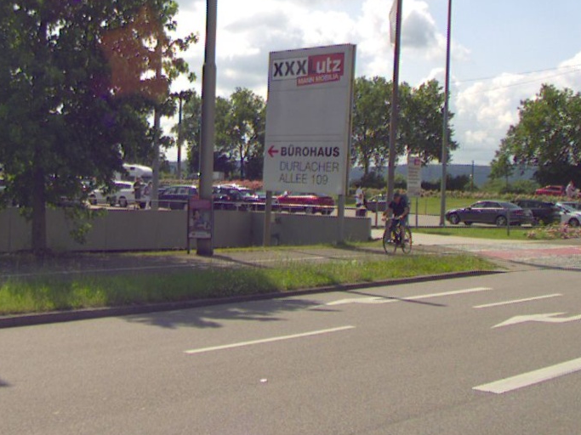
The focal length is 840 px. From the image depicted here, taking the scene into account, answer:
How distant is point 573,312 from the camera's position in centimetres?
1268

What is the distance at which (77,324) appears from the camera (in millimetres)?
10325

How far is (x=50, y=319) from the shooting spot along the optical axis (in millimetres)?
10553

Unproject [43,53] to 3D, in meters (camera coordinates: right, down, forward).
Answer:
(-4.71, -3.04, 15.64)

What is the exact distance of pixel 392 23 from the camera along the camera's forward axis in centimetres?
2724

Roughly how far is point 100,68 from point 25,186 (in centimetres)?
429

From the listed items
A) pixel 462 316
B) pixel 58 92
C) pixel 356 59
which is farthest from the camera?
pixel 356 59

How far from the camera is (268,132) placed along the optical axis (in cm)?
2663

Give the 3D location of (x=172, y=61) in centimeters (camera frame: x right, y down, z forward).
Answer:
(-277, -352, 1954)

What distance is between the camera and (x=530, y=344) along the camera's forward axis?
9730 mm

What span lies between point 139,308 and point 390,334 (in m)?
3.63

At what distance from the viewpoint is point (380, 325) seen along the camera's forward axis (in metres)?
11.0

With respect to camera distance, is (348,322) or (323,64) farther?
(323,64)

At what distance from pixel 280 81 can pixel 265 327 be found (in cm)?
1675

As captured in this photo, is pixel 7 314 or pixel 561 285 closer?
pixel 7 314

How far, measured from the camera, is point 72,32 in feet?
60.0

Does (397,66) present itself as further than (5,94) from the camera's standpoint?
Yes

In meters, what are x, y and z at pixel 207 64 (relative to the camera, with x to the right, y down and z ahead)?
(-1.88, -3.37, 19.19)

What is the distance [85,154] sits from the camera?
1918 cm

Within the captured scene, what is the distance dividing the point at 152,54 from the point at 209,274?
5053 millimetres

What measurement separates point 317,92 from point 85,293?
15100 millimetres

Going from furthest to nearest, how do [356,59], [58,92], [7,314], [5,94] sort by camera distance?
[356,59] → [58,92] → [5,94] → [7,314]

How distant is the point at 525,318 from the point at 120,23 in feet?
33.4
